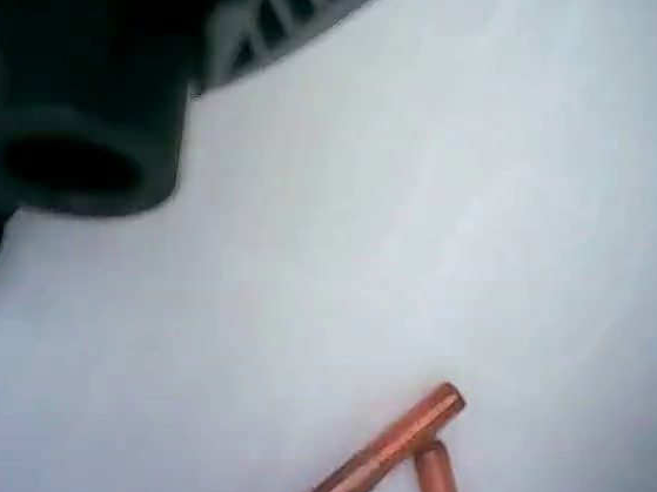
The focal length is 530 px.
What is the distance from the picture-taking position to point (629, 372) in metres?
0.236

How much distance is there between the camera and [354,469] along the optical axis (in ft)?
0.784

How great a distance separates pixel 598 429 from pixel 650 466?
24 millimetres

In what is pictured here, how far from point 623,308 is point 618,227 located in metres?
0.041

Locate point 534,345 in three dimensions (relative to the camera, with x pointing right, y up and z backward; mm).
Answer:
(97, -47, -247)

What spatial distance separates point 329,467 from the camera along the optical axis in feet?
0.800

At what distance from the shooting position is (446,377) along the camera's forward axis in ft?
0.818

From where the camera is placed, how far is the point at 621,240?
258mm

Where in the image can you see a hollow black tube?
(75, 137)

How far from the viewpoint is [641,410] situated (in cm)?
23.0

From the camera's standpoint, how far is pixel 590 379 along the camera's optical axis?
238 mm

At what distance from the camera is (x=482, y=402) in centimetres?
24.2

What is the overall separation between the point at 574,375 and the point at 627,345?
2.8cm

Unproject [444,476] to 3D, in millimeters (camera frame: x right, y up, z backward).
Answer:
(51, -101, -231)

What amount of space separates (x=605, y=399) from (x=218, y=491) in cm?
18.1
